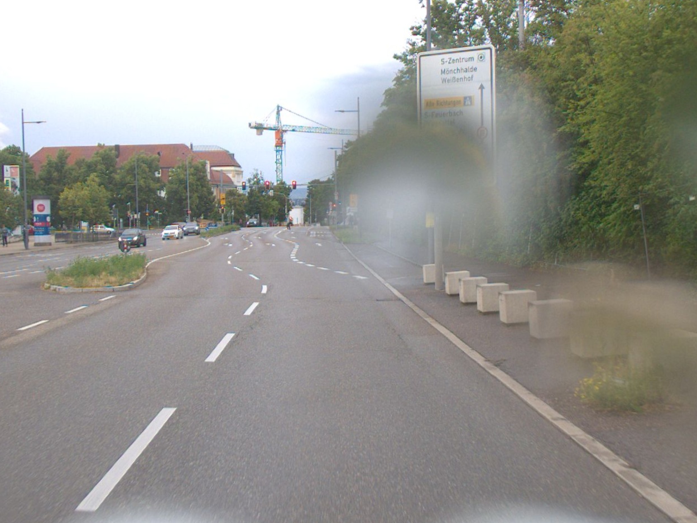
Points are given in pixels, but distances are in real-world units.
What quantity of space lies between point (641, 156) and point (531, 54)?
9.60m

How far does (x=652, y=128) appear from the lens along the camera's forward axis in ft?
55.9

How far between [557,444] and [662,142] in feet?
42.0

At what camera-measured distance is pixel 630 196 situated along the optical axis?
20.2 meters

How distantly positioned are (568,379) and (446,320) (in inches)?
238

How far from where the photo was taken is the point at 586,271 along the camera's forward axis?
76.5ft

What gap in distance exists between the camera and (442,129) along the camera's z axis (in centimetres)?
2168

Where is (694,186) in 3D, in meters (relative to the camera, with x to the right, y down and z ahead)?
(5.69, -1.18, 14.88)

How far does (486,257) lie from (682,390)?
2672 centimetres

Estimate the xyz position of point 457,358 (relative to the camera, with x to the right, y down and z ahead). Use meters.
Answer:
(1.29, 1.10, 10.79)

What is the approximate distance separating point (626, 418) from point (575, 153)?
52.2 feet

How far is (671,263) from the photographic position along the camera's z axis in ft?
56.9

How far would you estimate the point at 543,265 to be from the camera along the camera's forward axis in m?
27.1

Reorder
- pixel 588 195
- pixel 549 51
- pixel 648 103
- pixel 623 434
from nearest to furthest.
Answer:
pixel 623 434 → pixel 648 103 → pixel 588 195 → pixel 549 51

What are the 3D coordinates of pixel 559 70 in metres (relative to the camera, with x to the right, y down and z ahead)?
(5.66, -4.89, 24.11)

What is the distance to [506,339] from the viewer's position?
39.9 feet

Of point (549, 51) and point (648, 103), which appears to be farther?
point (549, 51)

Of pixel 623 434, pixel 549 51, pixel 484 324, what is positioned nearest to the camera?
pixel 623 434

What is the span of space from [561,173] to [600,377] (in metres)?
16.3

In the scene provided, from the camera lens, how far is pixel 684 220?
17323mm

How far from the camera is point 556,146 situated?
26609 millimetres

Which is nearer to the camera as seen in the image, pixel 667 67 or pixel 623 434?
pixel 623 434

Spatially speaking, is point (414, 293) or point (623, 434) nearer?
point (623, 434)
